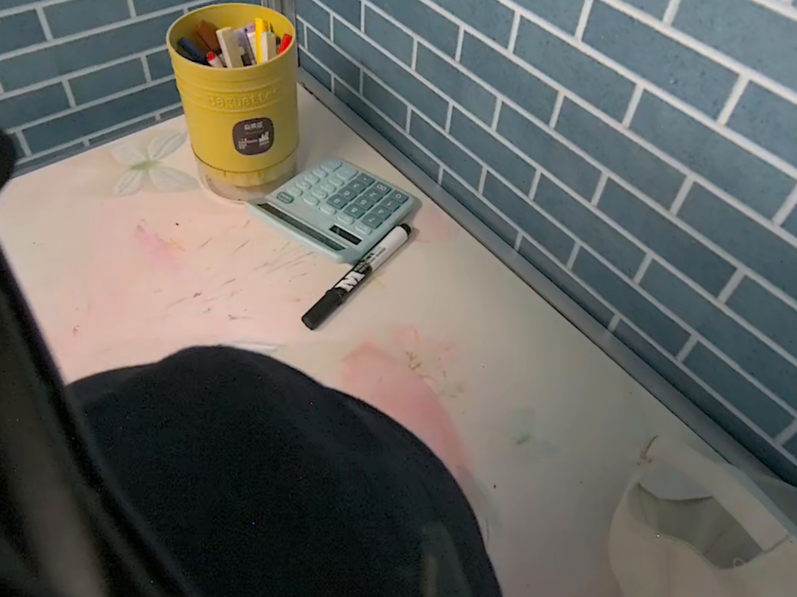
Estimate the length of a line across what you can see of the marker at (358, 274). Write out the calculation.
True span: about 14.7 cm
Edge pixels: (305, 325), (409, 226)
Apparent span = sqrt((409 - 305)^2 + (325 - 226)^2) = 144 px
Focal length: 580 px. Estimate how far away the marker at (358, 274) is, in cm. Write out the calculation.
Distance = focal length * true span / apparent span = 580 * 14.7 / 144 = 59.2 cm
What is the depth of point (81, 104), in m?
0.69
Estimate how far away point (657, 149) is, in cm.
44.8
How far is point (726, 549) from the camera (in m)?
0.32
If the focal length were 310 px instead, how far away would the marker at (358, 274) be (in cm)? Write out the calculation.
Distance = focal length * true span / apparent span = 310 * 14.7 / 144 = 31.6 cm
